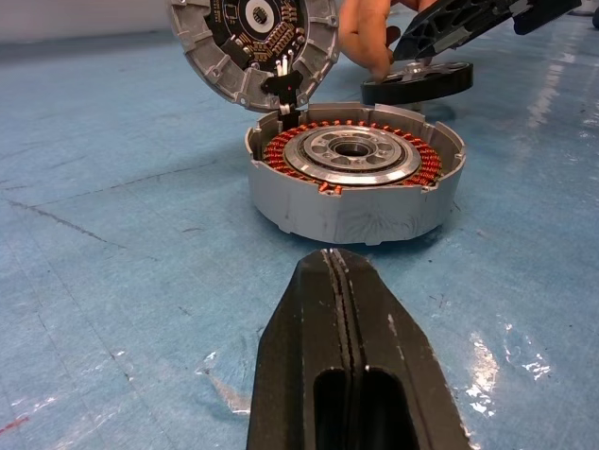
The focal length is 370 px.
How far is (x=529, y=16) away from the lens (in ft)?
0.709

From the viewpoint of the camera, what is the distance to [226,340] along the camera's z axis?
0.113 meters

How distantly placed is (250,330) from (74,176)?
0.148 metres

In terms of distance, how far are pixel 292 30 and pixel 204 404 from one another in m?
0.173

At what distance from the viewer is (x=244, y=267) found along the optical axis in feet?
0.463

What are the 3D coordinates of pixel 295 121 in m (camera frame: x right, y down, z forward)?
(-0.002, -0.052, 0.188)

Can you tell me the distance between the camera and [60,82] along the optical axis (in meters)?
0.344

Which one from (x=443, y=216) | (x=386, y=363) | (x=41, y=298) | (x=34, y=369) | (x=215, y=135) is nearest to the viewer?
(x=386, y=363)

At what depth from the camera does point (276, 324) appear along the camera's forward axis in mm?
75

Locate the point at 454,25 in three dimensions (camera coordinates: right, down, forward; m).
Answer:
(0.096, -0.123, 0.228)

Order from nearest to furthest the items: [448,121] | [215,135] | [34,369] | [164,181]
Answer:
[34,369] → [164,181] → [215,135] → [448,121]

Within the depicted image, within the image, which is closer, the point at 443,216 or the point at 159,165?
the point at 443,216

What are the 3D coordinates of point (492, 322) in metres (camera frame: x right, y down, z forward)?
(0.063, 0.032, 0.120)

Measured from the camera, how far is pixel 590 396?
3.93 inches

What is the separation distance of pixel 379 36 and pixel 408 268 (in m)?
0.179

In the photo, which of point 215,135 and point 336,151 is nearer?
point 336,151

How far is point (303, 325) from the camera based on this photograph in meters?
0.068

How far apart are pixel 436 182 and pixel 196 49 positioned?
115 millimetres

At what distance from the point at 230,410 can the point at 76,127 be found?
0.242 m

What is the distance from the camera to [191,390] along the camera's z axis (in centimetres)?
10.0

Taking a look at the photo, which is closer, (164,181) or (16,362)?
(16,362)

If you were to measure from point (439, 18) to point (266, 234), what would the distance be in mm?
180

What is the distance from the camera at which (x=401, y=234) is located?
0.140 metres
